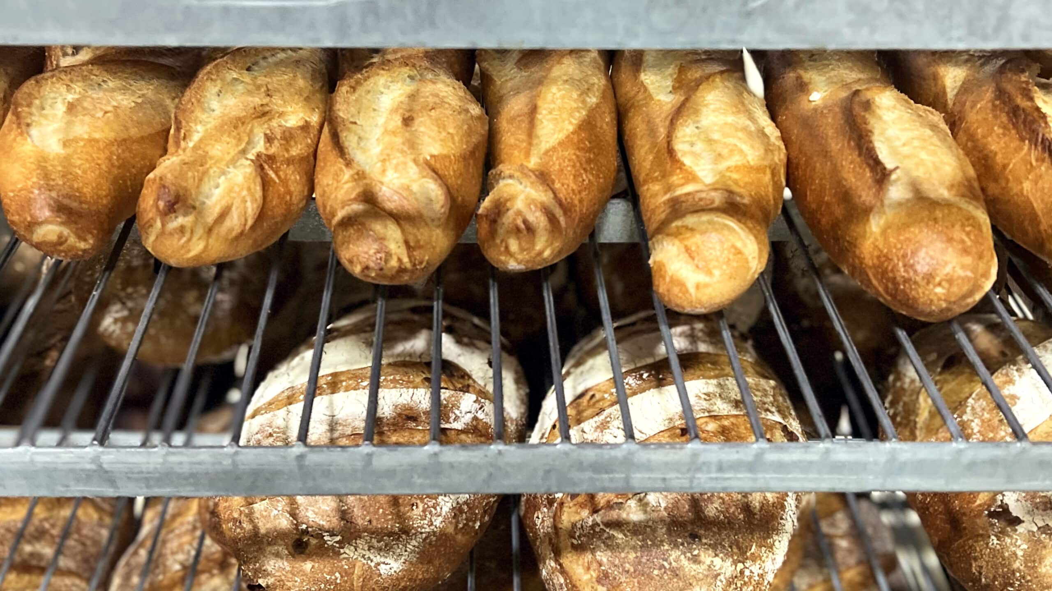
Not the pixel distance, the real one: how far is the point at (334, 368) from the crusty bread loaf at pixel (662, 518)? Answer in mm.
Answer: Roughly 286 millimeters
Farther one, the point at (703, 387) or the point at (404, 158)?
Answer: The point at (703, 387)
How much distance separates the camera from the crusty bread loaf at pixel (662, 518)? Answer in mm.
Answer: Roughly 793 millimeters
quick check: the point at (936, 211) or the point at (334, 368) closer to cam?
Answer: The point at (936, 211)
